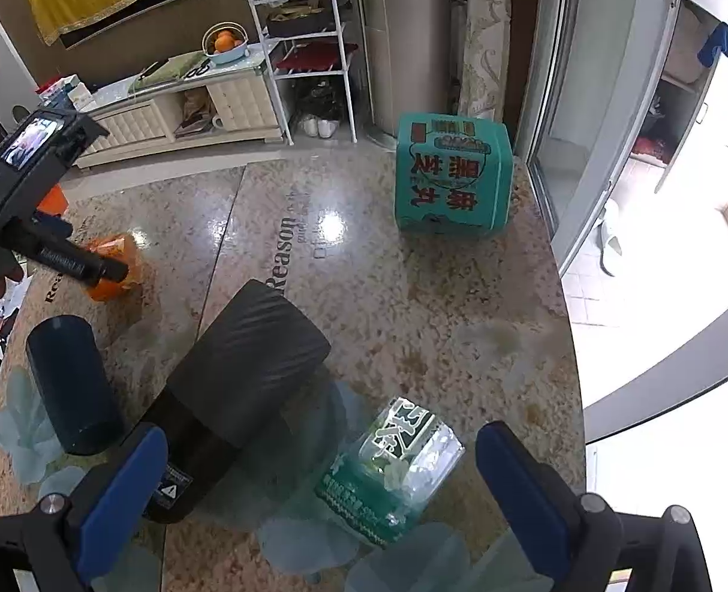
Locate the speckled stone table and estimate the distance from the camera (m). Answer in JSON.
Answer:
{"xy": [441, 293], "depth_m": 0.311}

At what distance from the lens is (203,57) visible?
4.595 ft

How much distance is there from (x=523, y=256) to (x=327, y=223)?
19.3 centimetres

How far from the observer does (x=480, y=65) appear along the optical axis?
1095 millimetres

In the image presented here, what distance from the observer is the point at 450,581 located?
0.644 feet

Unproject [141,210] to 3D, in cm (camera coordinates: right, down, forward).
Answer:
(-28.3, -11.6, 40.4)

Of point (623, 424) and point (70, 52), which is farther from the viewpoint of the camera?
point (70, 52)

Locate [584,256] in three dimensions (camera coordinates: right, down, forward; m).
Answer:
(0.850, -0.161, 1.224)

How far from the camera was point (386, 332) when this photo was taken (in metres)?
0.297

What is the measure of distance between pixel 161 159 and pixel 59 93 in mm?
866

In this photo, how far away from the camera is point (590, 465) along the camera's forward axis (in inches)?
29.18

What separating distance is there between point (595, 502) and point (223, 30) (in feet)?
6.000

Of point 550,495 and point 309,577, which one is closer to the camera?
point 550,495

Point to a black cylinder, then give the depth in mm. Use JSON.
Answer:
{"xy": [241, 402], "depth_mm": 209}

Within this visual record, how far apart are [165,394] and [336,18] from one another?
140.5 centimetres

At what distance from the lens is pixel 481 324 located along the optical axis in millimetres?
294

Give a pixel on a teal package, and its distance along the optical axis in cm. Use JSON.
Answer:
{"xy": [451, 176], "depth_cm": 26.6}

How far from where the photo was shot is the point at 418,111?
1422mm

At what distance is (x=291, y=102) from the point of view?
1536 millimetres

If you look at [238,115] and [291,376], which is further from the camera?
[238,115]

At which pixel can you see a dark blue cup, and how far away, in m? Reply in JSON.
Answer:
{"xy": [72, 383], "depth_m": 0.227}
